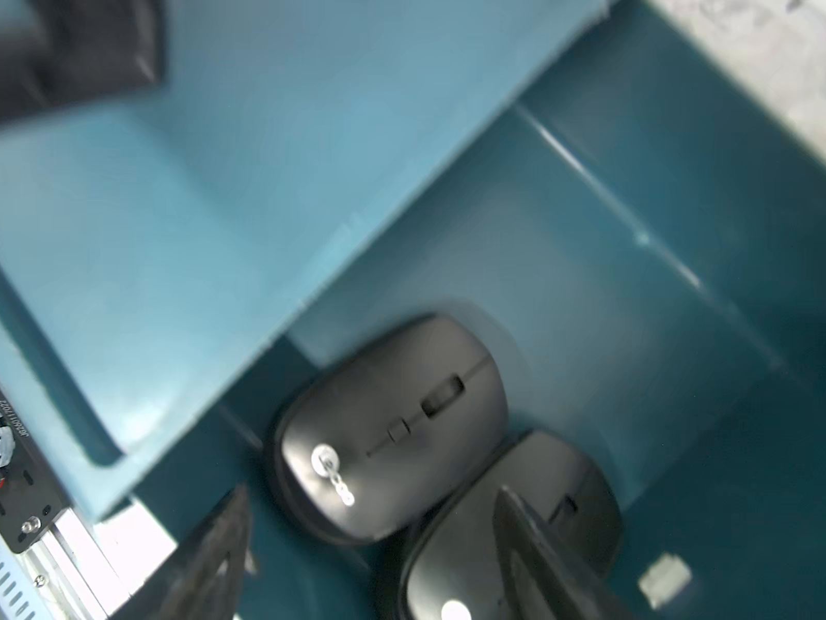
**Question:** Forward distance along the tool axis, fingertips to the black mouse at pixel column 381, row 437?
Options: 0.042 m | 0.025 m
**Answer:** 0.042 m

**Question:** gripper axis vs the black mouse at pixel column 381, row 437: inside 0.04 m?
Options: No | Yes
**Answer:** Yes

